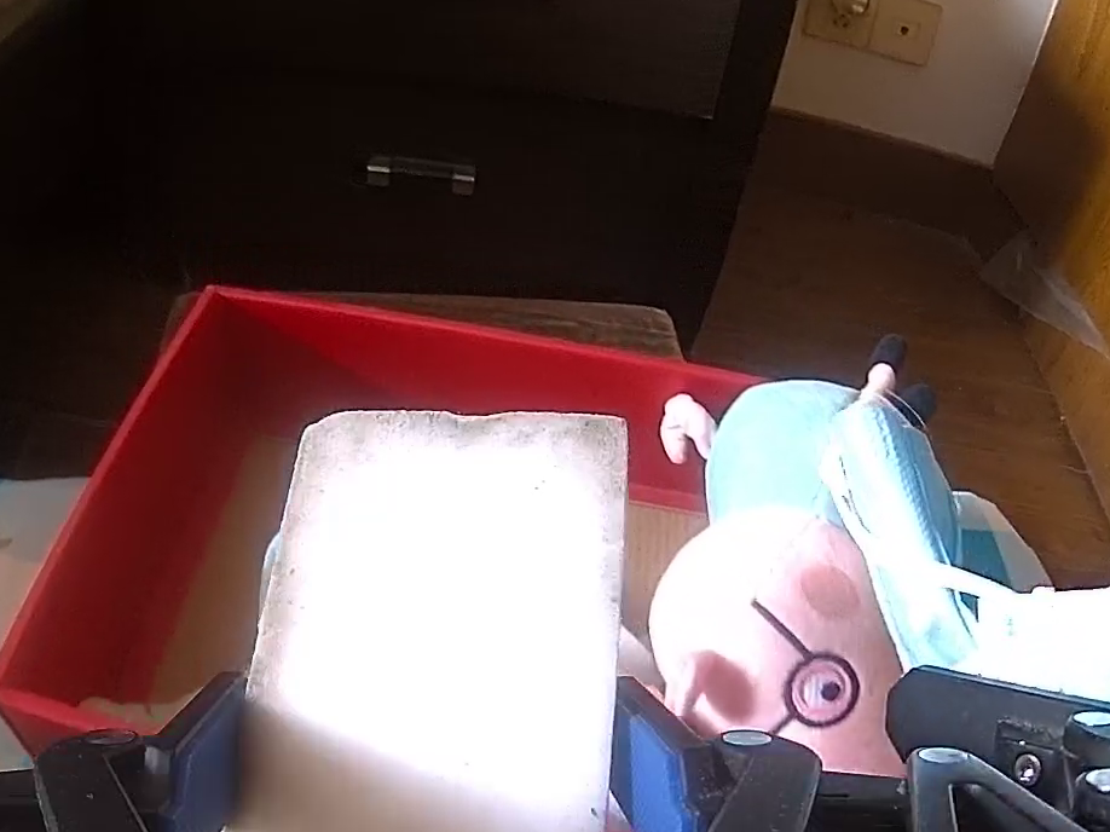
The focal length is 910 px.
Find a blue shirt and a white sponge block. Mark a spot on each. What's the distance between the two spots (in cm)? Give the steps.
Blue shirt: pixel (770, 454), depth ≈ 27.9 cm
White sponge block: pixel (435, 639), depth ≈ 13.3 cm
Difference across the image ≈ 11.4 cm
Depth difference = 27.9 − 13.3 = 14.6 cm
Total distance = √(difference across the image² + depth difference²) = √(11.4² + 14.6²) = 18.5 cm
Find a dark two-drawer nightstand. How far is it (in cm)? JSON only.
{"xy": [435, 33], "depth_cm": 62.2}
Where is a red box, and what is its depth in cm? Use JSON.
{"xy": [98, 566], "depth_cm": 27.2}
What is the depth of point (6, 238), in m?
0.589
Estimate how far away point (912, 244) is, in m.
1.043
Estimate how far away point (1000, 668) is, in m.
0.127
